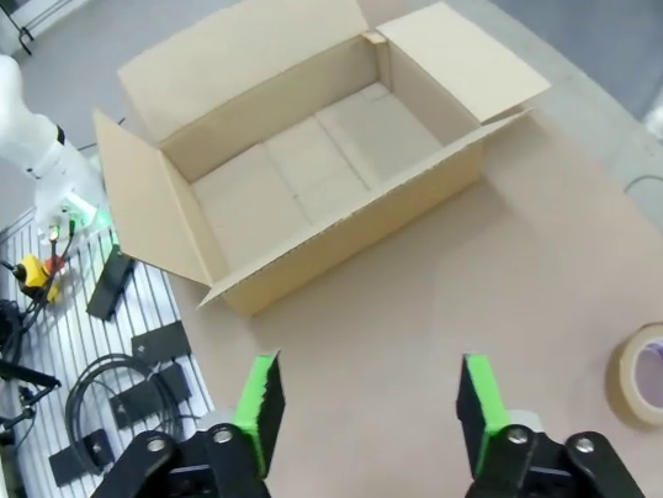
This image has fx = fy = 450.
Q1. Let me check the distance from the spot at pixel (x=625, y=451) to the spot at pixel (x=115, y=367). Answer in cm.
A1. 76.3

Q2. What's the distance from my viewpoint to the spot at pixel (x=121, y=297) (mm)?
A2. 785

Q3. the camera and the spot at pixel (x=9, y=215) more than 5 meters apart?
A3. no

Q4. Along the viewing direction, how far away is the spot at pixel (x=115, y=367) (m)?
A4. 0.696

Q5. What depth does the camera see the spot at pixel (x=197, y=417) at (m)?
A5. 0.651

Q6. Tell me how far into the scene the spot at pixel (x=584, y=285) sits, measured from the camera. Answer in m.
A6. 0.476

